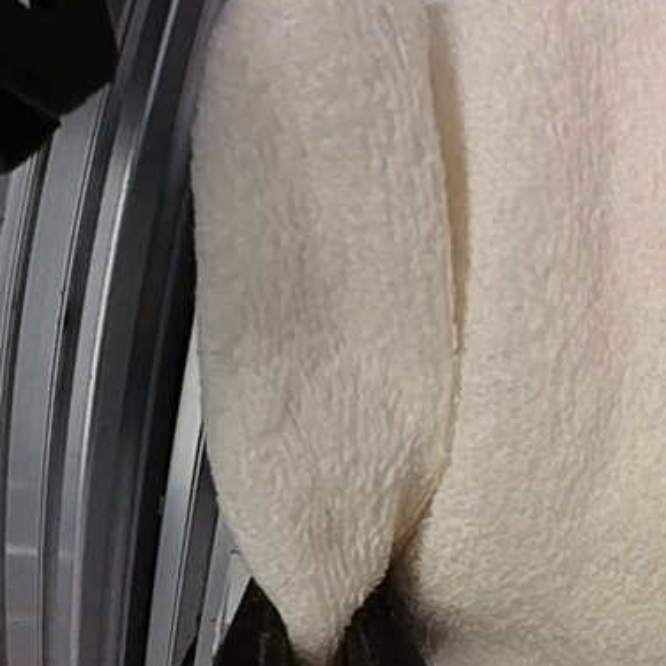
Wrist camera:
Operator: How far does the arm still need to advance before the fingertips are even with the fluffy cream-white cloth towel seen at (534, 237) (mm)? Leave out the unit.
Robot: 9
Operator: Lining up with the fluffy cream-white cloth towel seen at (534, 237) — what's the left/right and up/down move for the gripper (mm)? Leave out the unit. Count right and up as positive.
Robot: [28, 61]
